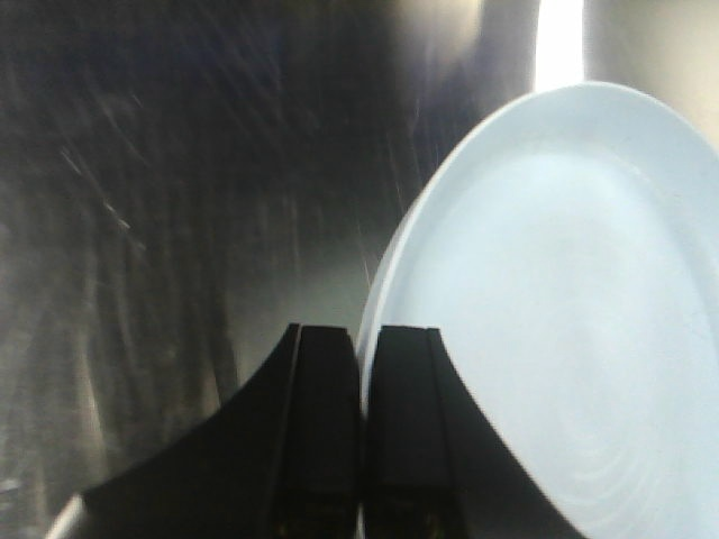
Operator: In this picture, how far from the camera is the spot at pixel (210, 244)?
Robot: ~9.0 inches
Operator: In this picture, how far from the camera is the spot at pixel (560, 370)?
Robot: ~6.5 inches
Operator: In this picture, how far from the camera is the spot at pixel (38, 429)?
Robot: ~7.5 inches
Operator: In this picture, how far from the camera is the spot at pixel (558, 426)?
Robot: ~6.4 inches
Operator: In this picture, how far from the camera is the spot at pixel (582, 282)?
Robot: ~6.9 inches
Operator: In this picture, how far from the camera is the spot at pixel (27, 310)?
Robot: ~7.8 inches
